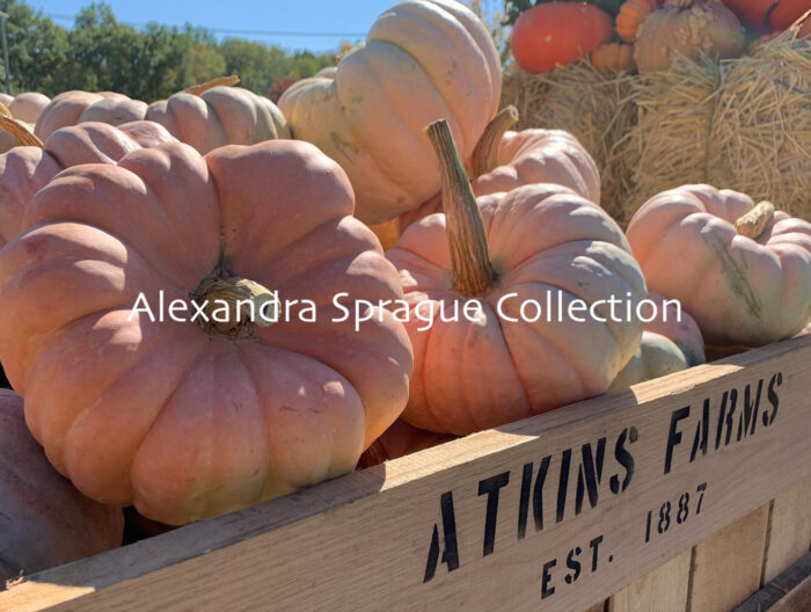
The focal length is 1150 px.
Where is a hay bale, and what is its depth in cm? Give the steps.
Pixel: (686, 123)
Endpoints: (505, 102), (809, 130)
Size in the image = √((809 − 505)² + (130 − 102)²) = 305 px
Actual size ≈ 71.7 cm
Distance from the camera = focal length × actual size / size in the image = 1150 × 71.7 / 305 = 270.3 cm
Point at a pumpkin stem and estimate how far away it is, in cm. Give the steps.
Pixel: (462, 219)
Endpoints: (439, 119), (479, 296)
Size in the image = √((479 − 439)² + (296 − 119)²) = 181 px
Actual size ≈ 20.1 cm
Distance from the camera = focal length × actual size / size in the image = 1150 × 20.1 / 181 = 127.7 cm
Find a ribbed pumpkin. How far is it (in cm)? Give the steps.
Pixel: (494, 270)
Endpoints: (489, 425), (531, 184)
Size in the image = √((531 − 489)² + (425 − 184)²) = 245 px
Actual size ≈ 26.8 cm
Distance from the camera = focal length × actual size / size in the image = 1150 × 26.8 / 245 = 125.8 cm
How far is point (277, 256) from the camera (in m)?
1.118
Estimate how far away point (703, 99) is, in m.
2.653
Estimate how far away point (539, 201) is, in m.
1.317
